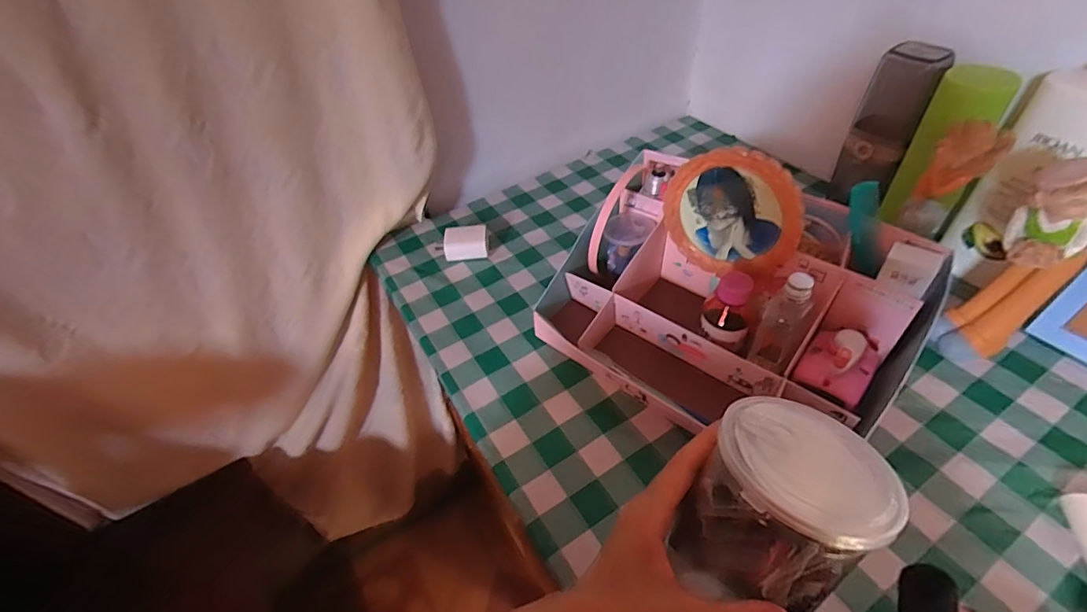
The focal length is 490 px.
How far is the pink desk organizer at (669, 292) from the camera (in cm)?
47.1
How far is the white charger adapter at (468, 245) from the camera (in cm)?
63.8
